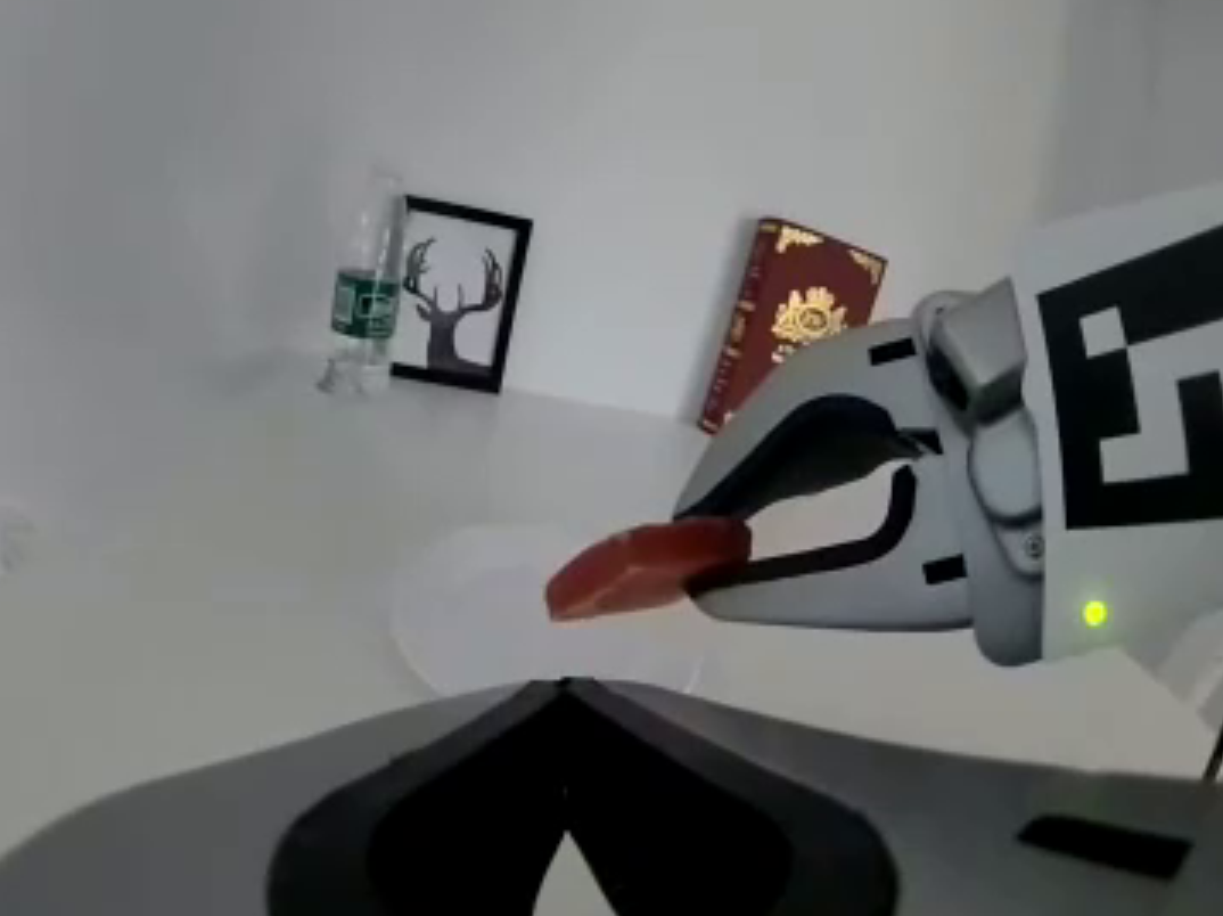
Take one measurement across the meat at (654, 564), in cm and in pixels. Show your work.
Physical size ≈ 7.5 cm
Edge pixels: (549, 586), (750, 546)
Size in pixels = √((750 - 549)² + (586 - 546)²) = 205 px
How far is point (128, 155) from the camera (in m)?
0.474
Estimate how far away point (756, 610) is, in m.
0.163
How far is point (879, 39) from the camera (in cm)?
51.9
